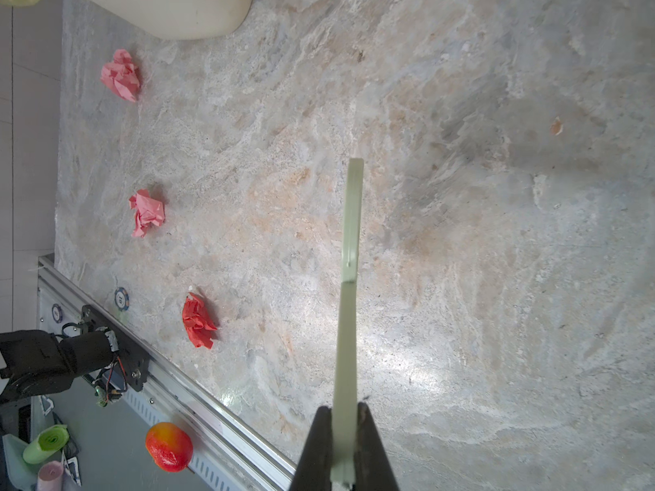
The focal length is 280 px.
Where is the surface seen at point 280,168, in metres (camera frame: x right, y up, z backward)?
(-0.054, 0.081, -0.324)

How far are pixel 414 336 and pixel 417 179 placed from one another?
13.9cm

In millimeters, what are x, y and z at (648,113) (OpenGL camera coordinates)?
(213, 82, -184)

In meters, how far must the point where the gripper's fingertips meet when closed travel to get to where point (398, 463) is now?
0.25

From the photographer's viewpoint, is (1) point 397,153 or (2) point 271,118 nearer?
(1) point 397,153

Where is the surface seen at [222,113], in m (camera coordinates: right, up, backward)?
(-0.131, 0.153, -0.361)

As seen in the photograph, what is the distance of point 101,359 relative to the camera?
18.34 inches

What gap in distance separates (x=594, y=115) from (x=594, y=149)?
22 millimetres

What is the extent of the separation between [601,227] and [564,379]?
0.366ft

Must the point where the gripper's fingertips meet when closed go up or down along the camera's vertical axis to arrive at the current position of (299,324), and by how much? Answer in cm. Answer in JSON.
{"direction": "down", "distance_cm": 3.1}

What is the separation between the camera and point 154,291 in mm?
447

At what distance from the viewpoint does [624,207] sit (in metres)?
0.19

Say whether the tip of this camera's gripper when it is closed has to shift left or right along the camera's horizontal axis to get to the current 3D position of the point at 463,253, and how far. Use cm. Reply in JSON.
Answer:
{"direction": "right", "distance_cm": 11.7}

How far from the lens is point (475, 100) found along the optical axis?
23.1cm

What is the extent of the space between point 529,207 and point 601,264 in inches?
2.40

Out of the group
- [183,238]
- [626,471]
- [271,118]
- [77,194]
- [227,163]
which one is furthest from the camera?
[77,194]

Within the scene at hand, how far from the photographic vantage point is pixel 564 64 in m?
0.20

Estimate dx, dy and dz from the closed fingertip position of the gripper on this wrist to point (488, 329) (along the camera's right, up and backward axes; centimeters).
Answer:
(13.8, -1.2, -13.9)

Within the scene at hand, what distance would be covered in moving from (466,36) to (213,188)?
0.31 m

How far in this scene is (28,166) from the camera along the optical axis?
0.59 m

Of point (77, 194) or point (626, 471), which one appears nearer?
point (626, 471)

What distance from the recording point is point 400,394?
267mm

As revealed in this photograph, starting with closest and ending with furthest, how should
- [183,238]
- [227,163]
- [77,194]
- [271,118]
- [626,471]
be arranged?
1. [626,471]
2. [271,118]
3. [227,163]
4. [183,238]
5. [77,194]

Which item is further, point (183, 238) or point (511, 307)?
point (183, 238)

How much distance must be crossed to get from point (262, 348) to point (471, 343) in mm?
244

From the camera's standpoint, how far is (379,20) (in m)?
0.27

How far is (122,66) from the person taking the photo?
1.360ft
